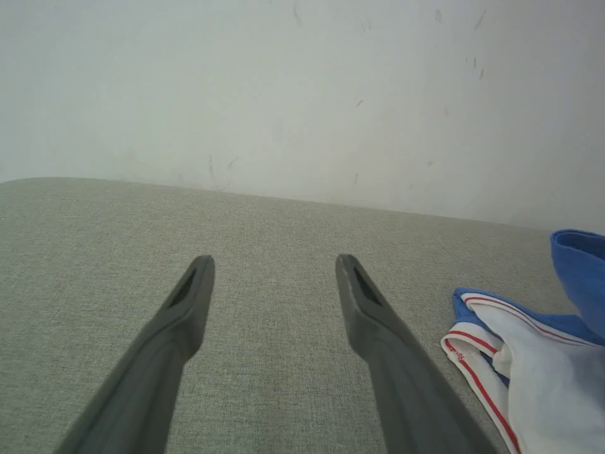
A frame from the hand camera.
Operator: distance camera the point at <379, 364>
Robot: 7.0 centimetres.
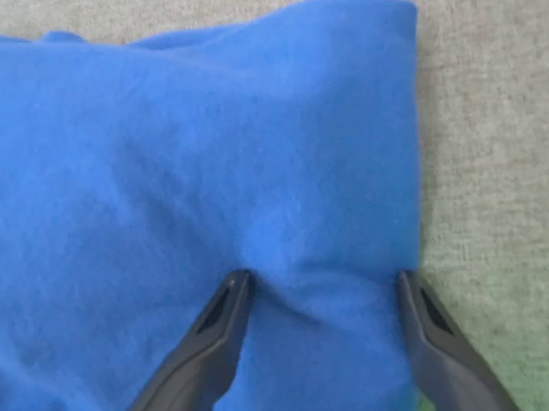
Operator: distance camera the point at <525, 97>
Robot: 9.6 centimetres.
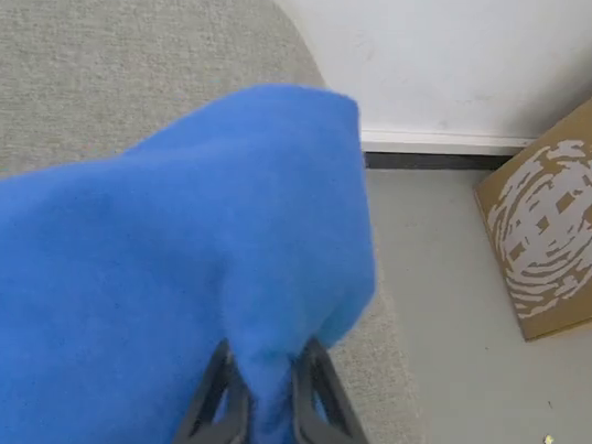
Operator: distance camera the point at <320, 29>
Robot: 53.6 centimetres.
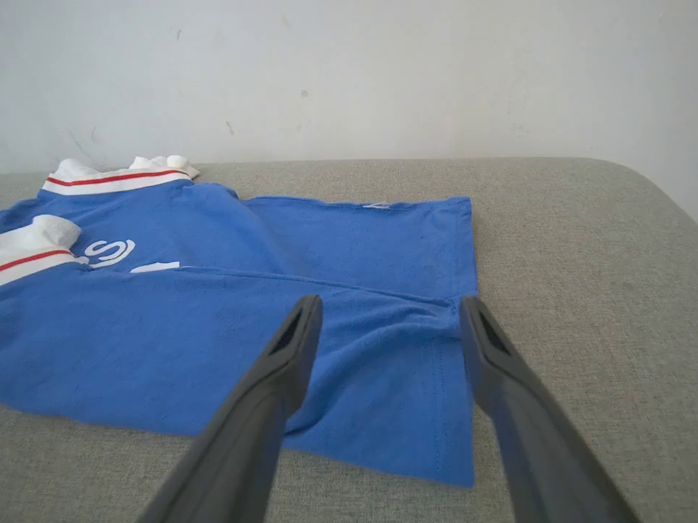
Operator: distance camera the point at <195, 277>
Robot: 27.2 centimetres.
